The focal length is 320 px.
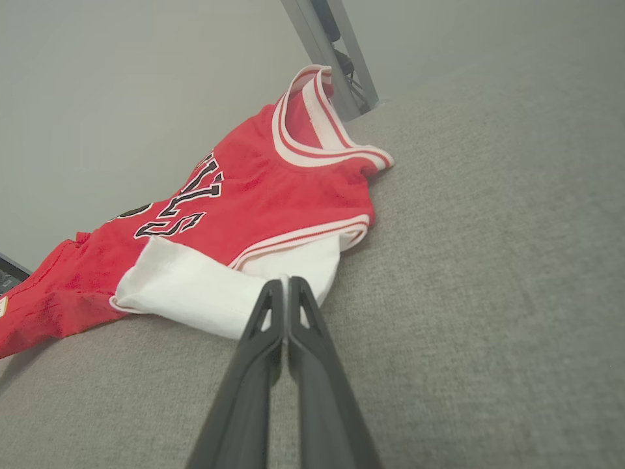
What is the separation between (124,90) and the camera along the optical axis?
0.546 m

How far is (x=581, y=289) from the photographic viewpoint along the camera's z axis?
0.108 m

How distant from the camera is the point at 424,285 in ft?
0.439

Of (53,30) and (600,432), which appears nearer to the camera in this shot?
(600,432)

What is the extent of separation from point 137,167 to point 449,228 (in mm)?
661

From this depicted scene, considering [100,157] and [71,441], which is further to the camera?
[100,157]

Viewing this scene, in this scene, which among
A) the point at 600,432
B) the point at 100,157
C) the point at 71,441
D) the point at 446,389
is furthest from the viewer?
the point at 100,157

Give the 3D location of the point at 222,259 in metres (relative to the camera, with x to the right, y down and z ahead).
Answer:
(-0.056, 0.015, 0.194)

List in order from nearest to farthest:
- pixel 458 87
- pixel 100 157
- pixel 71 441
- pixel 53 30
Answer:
1. pixel 71 441
2. pixel 458 87
3. pixel 53 30
4. pixel 100 157

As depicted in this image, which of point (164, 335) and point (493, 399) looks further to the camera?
point (164, 335)

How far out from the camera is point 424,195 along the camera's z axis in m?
0.172

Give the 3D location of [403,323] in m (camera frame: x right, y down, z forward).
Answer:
(0.035, 0.035, 0.126)

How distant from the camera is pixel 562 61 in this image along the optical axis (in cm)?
20.0

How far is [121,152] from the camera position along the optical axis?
619 mm

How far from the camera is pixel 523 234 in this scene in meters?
0.131

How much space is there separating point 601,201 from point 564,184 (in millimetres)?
15

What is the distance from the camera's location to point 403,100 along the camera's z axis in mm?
266

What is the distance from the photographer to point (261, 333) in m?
0.081

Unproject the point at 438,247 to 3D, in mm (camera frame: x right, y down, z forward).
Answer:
(54, 6, 144)

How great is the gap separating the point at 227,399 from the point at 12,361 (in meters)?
0.412

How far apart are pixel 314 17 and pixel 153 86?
286 mm

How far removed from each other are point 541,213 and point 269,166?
17.7 cm

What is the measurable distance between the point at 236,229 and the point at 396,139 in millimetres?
124
